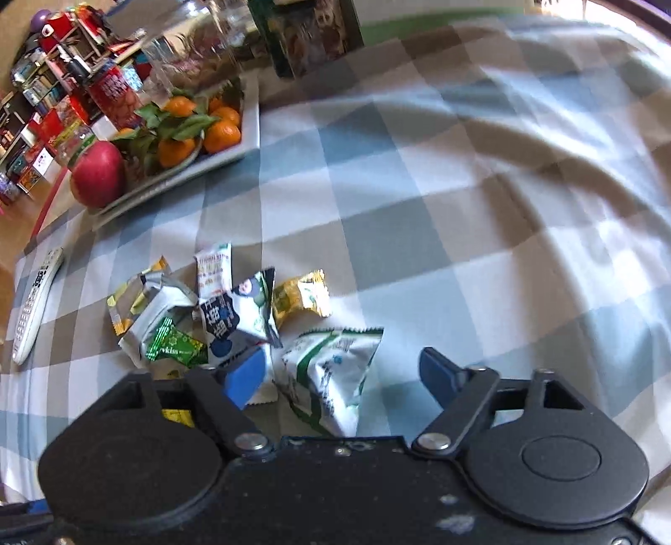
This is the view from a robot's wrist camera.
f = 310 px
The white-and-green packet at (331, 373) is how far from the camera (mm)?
146 mm

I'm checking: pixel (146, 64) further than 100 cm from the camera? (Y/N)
Y

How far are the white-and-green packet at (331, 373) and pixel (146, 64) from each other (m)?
2.558 m

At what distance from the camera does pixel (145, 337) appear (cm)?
19.6 cm

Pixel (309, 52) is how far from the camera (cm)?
28.8 cm

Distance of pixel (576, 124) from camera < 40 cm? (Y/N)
Y

